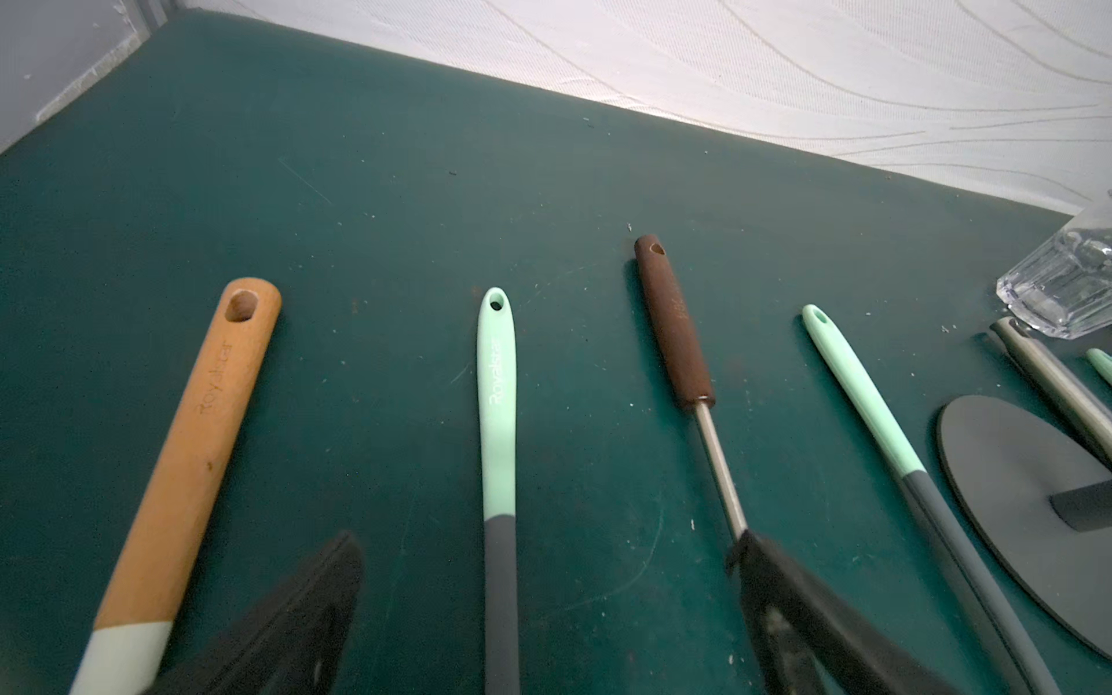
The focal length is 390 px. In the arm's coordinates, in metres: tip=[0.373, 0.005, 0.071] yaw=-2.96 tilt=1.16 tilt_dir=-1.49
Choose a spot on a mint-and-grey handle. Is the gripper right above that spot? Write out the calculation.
Mint-and-grey handle: at (497, 386)
Going straight down, the gripper lands at: (517, 590)
Error right in the picture ≈ -0.014 m
Error up in the picture ≈ 0.076 m
Picture right, in the arm's axes = (cos(yaw), sin(yaw)) = (cos(-2.96), sin(-2.96)) = (-0.984, -0.181)
Picture up, in the arm's axes = (-sin(yaw), cos(yaw)) = (0.181, -0.984)
Move = error right × picture right + error up × picture up = -0.014 × (-0.984, -0.181) + 0.076 × (0.181, -0.984) = (0.028, -0.072) m
Goal = tip + move = (0.373, 0.005) + (0.028, -0.072) = (0.401, -0.067) m
Distance to move = √(0.028² + (-0.072)²) = 0.077 m
Lined up (within 0.02 m)? 0.077 ≥ 0.02, so no
